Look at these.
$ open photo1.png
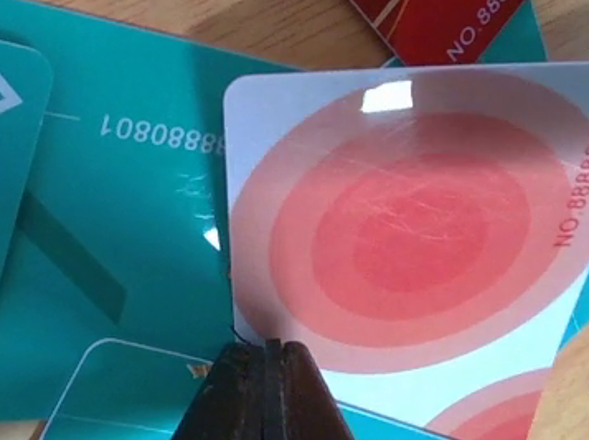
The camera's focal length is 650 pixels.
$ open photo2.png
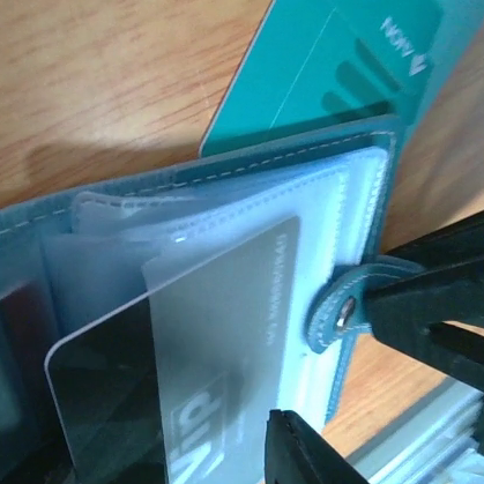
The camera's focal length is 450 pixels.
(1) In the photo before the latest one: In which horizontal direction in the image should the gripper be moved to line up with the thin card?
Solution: Right.
